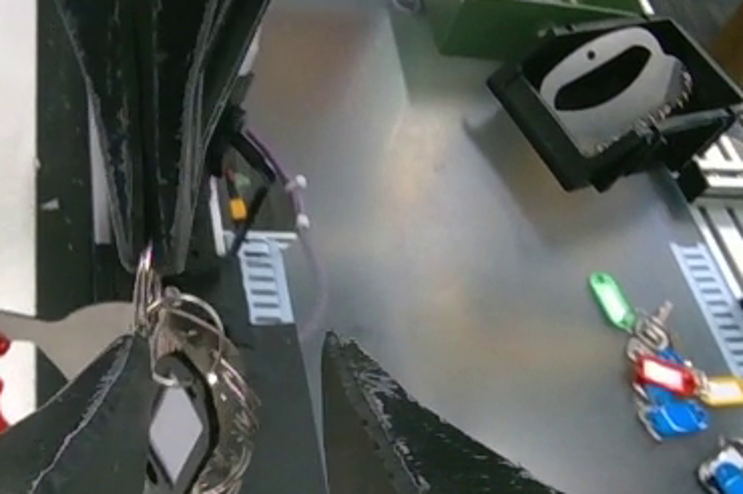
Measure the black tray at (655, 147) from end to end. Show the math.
True size ≈ 15.9 cm
Endpoints: (562, 28), (678, 171)
Size in pixels = sqrt((678 - 562)^2 + (171 - 28)^2) = 184 px
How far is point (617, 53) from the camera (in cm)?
73.3
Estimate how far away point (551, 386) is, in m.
0.600
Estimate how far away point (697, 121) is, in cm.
69.3
